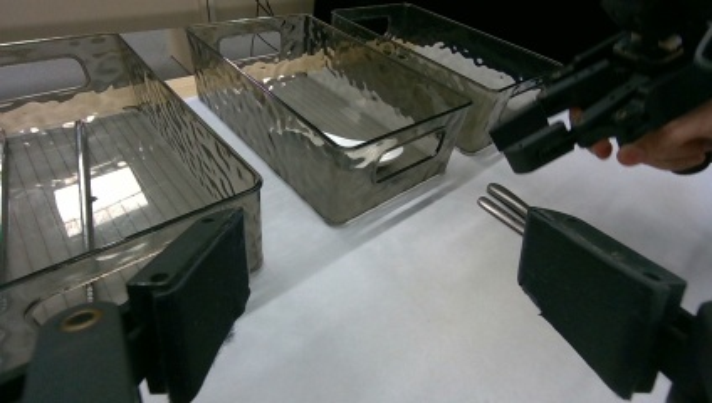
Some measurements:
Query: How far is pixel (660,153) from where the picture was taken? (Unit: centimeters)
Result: 25.3
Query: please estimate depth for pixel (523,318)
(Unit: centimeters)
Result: 25.0
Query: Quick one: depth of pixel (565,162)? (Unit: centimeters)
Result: 41.4
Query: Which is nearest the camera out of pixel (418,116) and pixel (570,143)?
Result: pixel (570,143)
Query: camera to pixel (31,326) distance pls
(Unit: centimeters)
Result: 15.8
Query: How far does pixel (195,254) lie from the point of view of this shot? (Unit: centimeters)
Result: 7.4
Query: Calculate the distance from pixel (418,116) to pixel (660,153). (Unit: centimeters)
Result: 19.9
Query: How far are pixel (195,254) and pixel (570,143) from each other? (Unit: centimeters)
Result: 24.8
